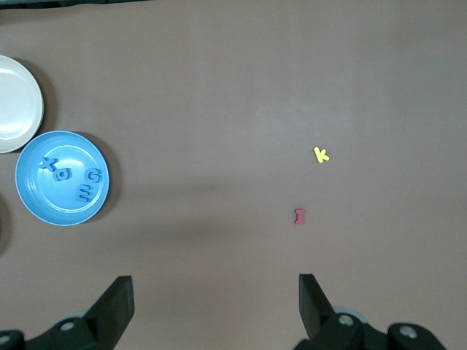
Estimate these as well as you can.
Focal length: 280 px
Q: How wide should I open the fingers to get around the blue plate at (62,171) (centimetres)? Format: JSON
A: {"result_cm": 19.9}
